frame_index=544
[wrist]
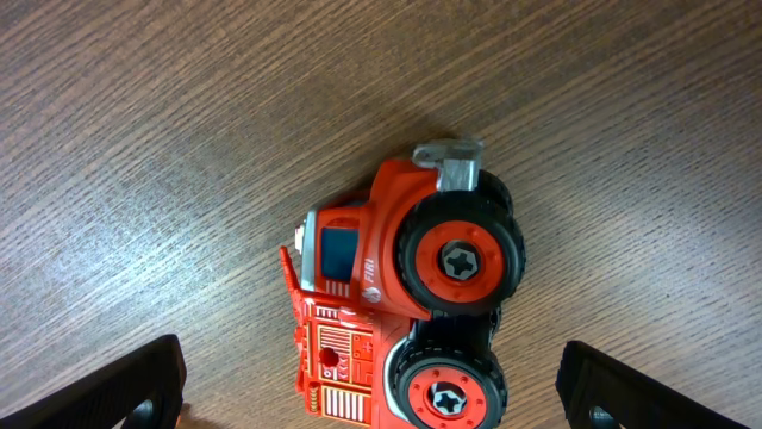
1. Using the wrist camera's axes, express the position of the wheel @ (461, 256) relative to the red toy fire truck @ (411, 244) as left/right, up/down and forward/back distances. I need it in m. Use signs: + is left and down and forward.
(-0.012, 0.003, -0.004)
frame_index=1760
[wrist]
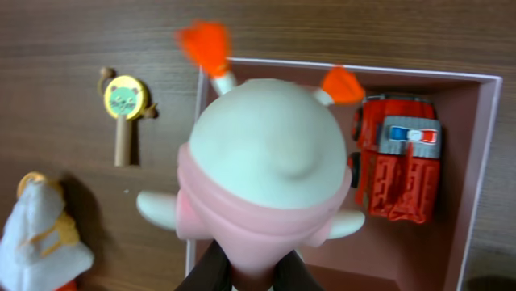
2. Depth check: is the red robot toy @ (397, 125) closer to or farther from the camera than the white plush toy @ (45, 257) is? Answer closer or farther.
closer
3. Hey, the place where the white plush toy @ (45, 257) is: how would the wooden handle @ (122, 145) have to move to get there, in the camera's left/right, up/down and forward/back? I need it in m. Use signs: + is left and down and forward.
(0.076, 0.119, -0.015)
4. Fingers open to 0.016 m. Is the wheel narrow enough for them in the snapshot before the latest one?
no
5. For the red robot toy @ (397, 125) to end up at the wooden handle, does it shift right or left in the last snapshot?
left
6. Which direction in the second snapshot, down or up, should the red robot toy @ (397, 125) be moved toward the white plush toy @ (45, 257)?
down
